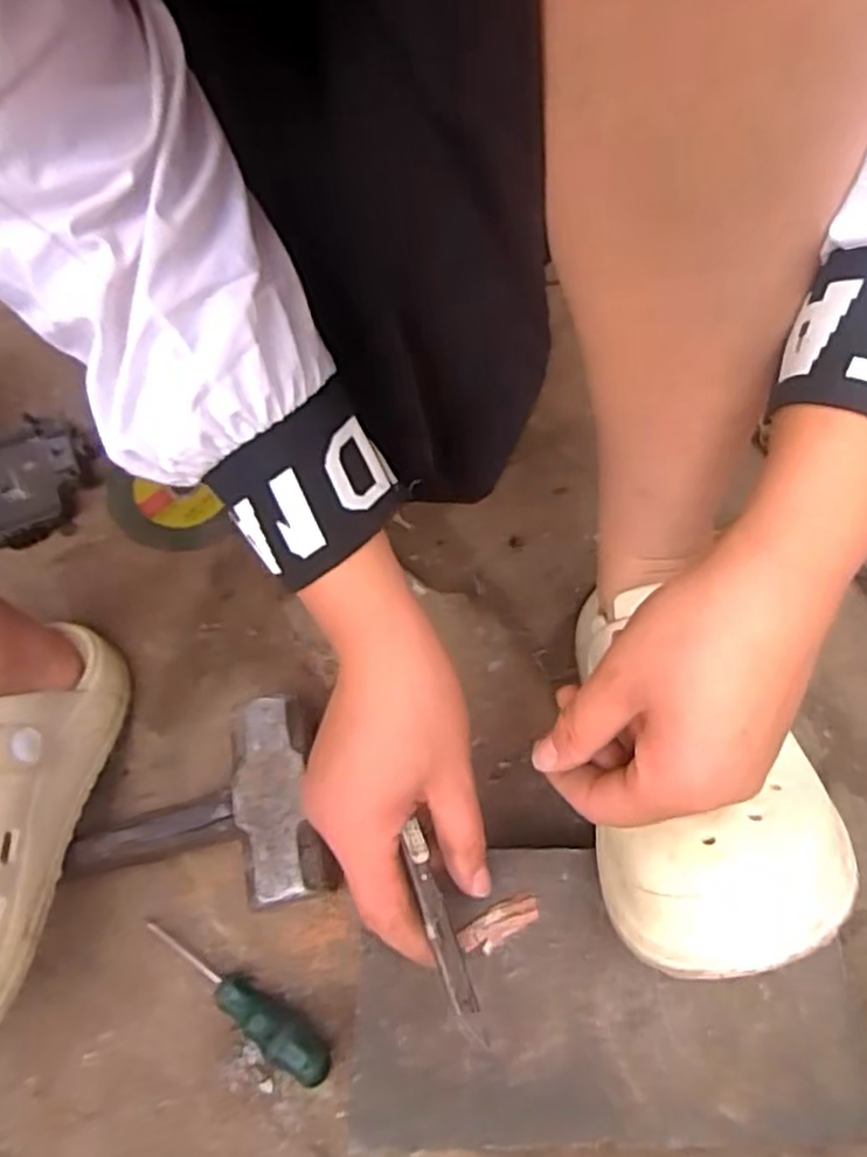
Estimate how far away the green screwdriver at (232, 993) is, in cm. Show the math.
Edges: (149, 920), (316, 1087)
True span parallel to the image plane: about 11.9 cm
Apparent span = sqrt((316 - 149)^2 + (1087 - 920)^2) = 236 px
Focal length: about 770 px
Depth = focal length * true span / apparent span = 770 * 11.9 / 236 = 38.8 cm
